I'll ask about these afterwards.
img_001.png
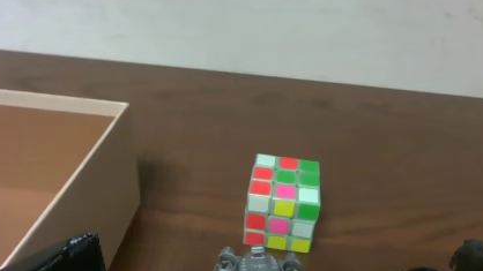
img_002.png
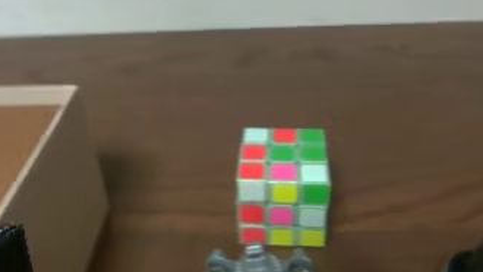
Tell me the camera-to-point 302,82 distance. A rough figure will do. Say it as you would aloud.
Forty-nine centimetres
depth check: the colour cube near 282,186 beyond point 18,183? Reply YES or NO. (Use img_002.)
YES
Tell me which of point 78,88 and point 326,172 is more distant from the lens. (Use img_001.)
Point 78,88
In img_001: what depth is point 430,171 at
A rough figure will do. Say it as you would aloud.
Forty-one centimetres
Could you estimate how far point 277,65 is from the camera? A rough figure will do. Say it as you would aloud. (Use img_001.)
Sixty centimetres
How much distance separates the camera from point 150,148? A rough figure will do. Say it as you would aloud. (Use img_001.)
Forty-two centimetres
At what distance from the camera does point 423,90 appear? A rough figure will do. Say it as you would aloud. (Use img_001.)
Fifty-nine centimetres
